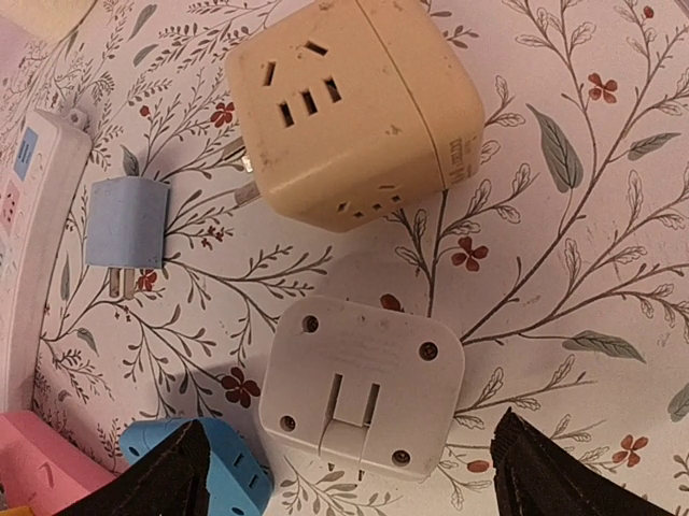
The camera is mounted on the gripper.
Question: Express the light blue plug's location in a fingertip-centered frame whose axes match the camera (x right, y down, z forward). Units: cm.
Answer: [-9.9, -6.0, 4.8]

